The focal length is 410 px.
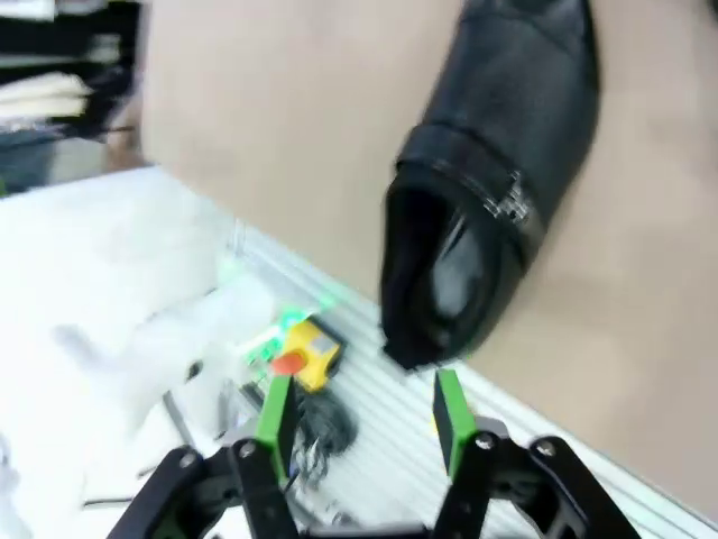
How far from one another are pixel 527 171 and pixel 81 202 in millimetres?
1742

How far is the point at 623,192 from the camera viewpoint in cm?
20.4

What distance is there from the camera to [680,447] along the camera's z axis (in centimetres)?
21.2

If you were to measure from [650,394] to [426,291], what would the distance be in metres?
0.181

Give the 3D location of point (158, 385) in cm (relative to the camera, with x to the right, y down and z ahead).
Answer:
(-29.3, 15.9, 53.2)

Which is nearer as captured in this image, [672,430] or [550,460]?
[550,460]

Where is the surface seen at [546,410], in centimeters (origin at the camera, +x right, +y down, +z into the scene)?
(14.4, 10.3, 28.1)

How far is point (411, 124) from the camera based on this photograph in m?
0.280

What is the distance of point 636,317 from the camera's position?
0.720 ft

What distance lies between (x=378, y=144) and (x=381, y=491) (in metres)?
0.621

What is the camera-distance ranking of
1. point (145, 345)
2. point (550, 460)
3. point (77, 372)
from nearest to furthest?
point (550, 460)
point (77, 372)
point (145, 345)

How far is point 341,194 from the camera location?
34.4cm

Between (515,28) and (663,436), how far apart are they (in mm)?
286

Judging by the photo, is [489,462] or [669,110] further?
[669,110]

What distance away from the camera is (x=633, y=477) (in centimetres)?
36.8

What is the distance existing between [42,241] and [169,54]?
4.047ft

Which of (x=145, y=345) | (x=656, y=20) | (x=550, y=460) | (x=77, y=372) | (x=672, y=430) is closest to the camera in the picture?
(x=550, y=460)

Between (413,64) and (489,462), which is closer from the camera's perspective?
(489,462)

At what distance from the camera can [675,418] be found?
0.698 ft

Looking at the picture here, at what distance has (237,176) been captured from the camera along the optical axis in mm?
429

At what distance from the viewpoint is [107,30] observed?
1027mm

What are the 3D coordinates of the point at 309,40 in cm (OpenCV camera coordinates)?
(-4.4, -20.2, 30.9)

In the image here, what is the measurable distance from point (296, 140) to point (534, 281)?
0.777ft
